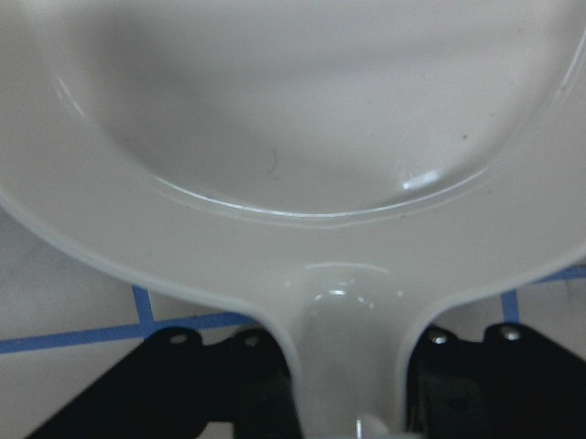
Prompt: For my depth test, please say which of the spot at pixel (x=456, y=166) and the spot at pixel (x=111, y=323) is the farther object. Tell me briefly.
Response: The spot at pixel (x=111, y=323), by depth.

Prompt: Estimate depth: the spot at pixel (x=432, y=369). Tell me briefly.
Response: Depth: 9.7cm.

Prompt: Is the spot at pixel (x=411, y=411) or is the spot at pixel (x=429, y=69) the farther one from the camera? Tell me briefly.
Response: the spot at pixel (x=429, y=69)

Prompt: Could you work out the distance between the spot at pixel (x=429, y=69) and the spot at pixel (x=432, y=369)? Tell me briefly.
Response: It's about 11.6cm.

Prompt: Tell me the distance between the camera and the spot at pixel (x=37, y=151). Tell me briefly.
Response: The depth is 14.2cm.

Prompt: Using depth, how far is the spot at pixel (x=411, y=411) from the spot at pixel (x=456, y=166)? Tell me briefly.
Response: Close to 10.2cm.

